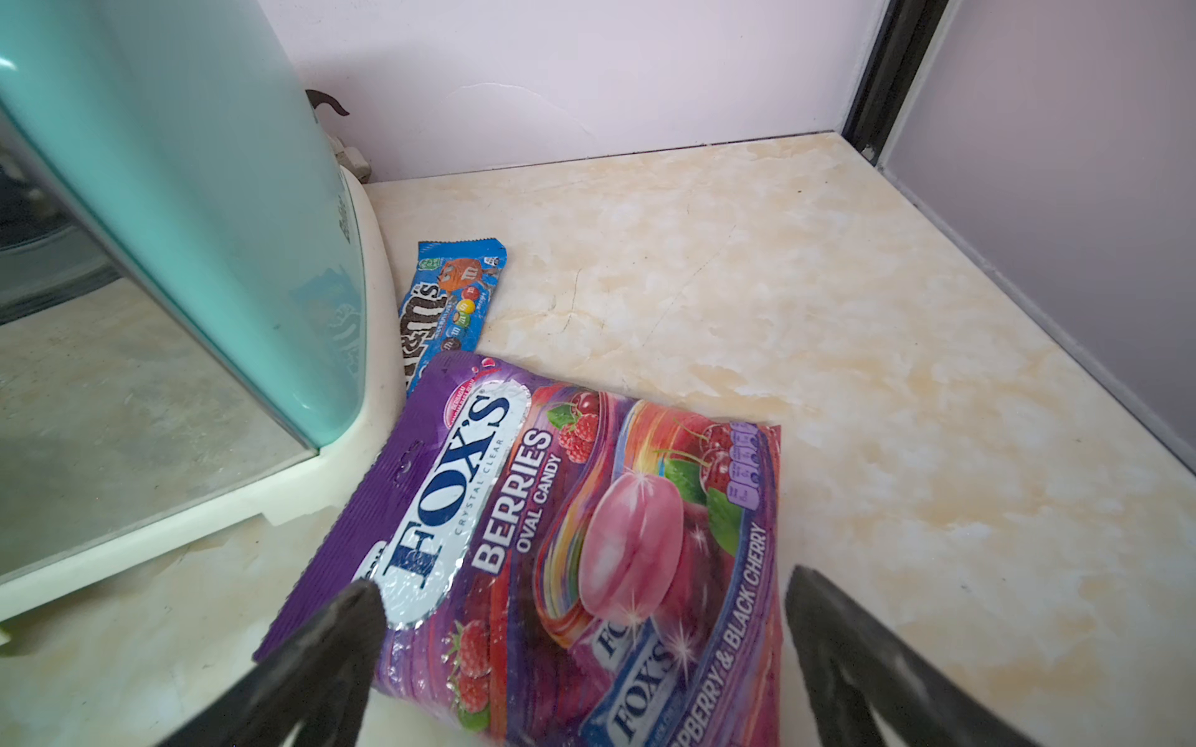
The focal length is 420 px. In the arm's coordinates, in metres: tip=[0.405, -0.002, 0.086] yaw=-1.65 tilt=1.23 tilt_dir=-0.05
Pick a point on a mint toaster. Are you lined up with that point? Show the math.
Mint toaster: pixel (194, 193)
Spot straight below the gripper: (595, 645)
Error right in the picture ≈ -0.099 m
Error up in the picture ≈ 0.074 m
Picture right, in the arm's axes = (cos(yaw), sin(yaw)) = (cos(-1.65), sin(-1.65)) = (-0.079, -0.997)
Picture up, in the arm's axes = (-sin(yaw), cos(yaw)) = (0.997, -0.079)
Move = error right · picture right + error up · picture up = -0.099 · (-0.079, -0.997) + 0.074 · (0.997, -0.079) = (0.082, 0.093) m
Goal = tip + move = (0.405, -0.002) + (0.082, 0.093) = (0.487, 0.091) m
Distance to move = √(0.082² + 0.093²) = 0.124 m
Lined up (within 0.02 m)? 0.124 ≥ 0.02, so no
